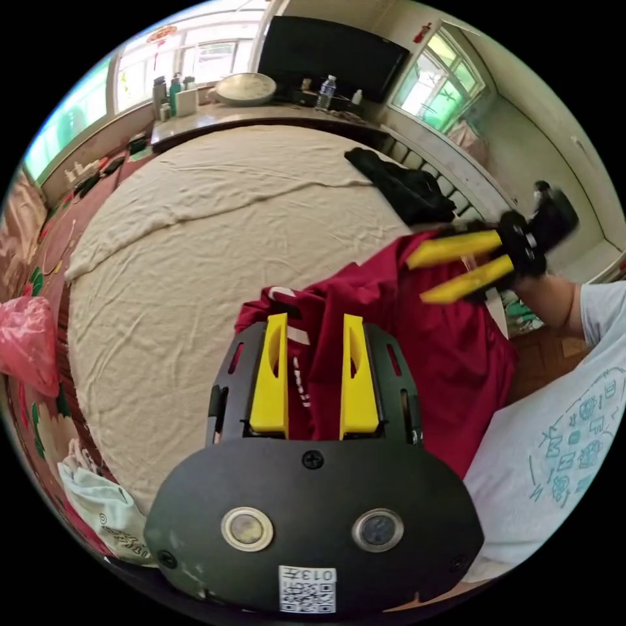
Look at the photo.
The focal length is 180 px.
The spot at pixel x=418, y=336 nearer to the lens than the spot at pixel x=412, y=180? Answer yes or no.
Yes.
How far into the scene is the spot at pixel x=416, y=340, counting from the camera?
11.2 inches.
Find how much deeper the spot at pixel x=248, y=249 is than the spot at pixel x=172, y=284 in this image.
1.9 inches.
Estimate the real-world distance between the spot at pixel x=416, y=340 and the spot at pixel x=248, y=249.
12.5 inches.
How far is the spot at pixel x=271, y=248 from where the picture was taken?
10.9 inches.
